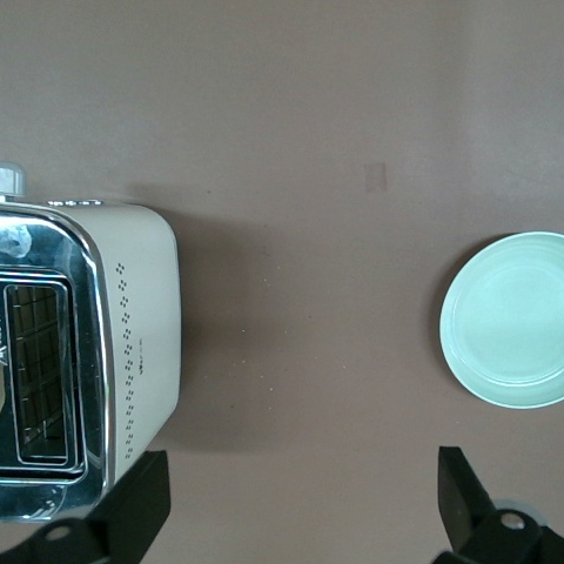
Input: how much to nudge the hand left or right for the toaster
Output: Left by 7.0 inches.
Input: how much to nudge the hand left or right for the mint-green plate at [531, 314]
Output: Right by 9.0 inches.
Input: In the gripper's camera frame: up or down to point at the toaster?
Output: Up.
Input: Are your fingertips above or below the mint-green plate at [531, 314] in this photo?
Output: Below.
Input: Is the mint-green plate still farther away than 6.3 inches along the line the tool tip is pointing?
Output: Yes.
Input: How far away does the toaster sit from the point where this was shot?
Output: 12.5 inches.
